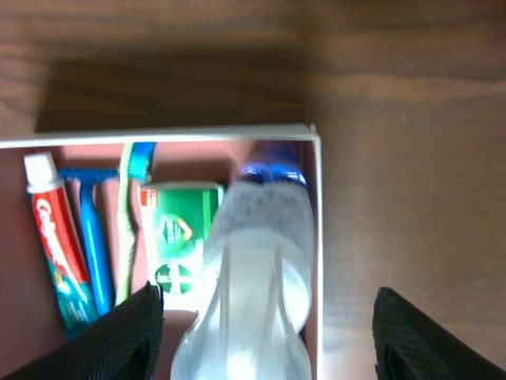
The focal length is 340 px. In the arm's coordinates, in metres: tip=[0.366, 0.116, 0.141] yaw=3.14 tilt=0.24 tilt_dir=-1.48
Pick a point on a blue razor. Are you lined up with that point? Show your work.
Blue razor: at (91, 177)
Where the gripper would land: (266, 314)
Error right in the image ~ -0.124 m
Error up in the image ~ 0.016 m
Image right, in the arm's axes = (cos(yaw), sin(yaw)) = (cos(3.14), sin(3.14)) = (-1.000, 0.002)
Image up, in the arm's axes = (-sin(yaw), cos(yaw)) = (-0.002, -1.000)
Move = error right * image right + error up * image up = -0.124 * (-1.000, 0.002) + 0.016 * (-0.002, -1.000) = (0.124, -0.016) m
Target = tip + move = (0.366, 0.116) + (0.124, -0.016) = (0.490, 0.100) m
Distance to move = sqrt(0.124**2 + (-0.016)**2) = 0.125 m
Lined up (within 0.02 m)? 0.125 >= 0.02, so no
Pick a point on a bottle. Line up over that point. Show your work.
Bottle: at (242, 343)
Where the gripper would land: (266, 314)
Error right in the image ~ -0.005 m
Error up in the image ~ 0.002 m
Image right, in the arm's axes = (cos(yaw), sin(yaw)) = (cos(3.14), sin(3.14)) = (-1.000, 0.002)
Image up, in the arm's axes = (-sin(yaw), cos(yaw)) = (-0.002, -1.000)
Move = error right * image right + error up * image up = -0.005 * (-1.000, 0.002) + 0.002 * (-0.002, -1.000) = (0.005, -0.002) m
Target = tip + move = (0.366, 0.116) + (0.005, -0.002) = (0.371, 0.114) m
Distance to move = sqrt(0.005**2 + (-0.002)**2) = 0.005 m
Lined up to begin with (within 0.02 m)? 0.005 < 0.02, so yes
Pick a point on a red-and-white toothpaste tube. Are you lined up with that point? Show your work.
Red-and-white toothpaste tube: at (51, 207)
Where the gripper would land: (266, 314)
Error right in the image ~ -0.148 m
Error up in the image ~ -0.003 m
Image right, in the arm's axes = (cos(yaw), sin(yaw)) = (cos(3.14), sin(3.14)) = (-1.000, 0.002)
Image up, in the arm's axes = (-sin(yaw), cos(yaw)) = (-0.002, -1.000)
Move = error right * image right + error up * image up = -0.148 * (-1.000, 0.002) + (-0.003) * (-0.002, -1.000) = (0.148, 0.003) m
Target = tip + move = (0.366, 0.116) + (0.148, 0.003) = (0.514, 0.119) m
Distance to move = sqrt(0.148**2 + 0.003**2) = 0.148 m
Lined up (within 0.02 m)? 0.148 >= 0.02, so no
